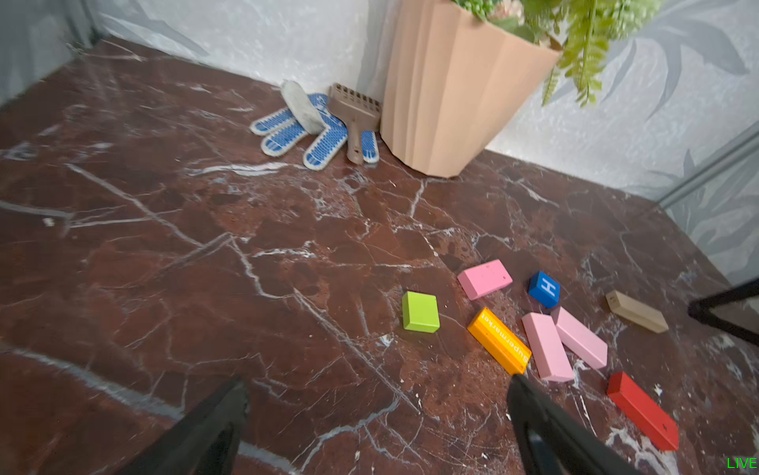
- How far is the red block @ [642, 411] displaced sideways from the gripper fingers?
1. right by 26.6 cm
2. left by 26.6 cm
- 1.
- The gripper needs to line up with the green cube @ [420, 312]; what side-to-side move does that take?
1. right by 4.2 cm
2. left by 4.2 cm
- 1.
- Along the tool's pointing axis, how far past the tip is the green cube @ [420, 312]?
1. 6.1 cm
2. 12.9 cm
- 2.
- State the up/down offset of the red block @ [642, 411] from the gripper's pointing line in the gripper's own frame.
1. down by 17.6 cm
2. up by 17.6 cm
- 1.
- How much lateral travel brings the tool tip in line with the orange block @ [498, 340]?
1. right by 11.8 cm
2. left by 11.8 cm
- 1.
